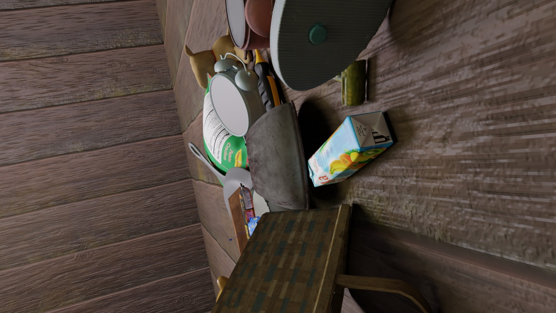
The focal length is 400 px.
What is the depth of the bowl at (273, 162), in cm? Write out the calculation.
Edge pixels: (276, 106), (294, 210)
Actual size ≈ 13.8 cm
Apparent size = √((294 − 276)² + (210 − 106)²) = 106 px
Distance = focal length × actual size / apparent size = 400 × 13.8 / 106 = 52.1 cm
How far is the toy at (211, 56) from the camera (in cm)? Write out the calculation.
Edge pixels: (198, 84), (251, 53)
Actual size ≈ 11.9 cm
Apparent size = √((251 − 198)² + (84 − 53)²) = 61 px
Distance = focal length × actual size / apparent size = 400 × 11.9 / 61 = 78.0 cm
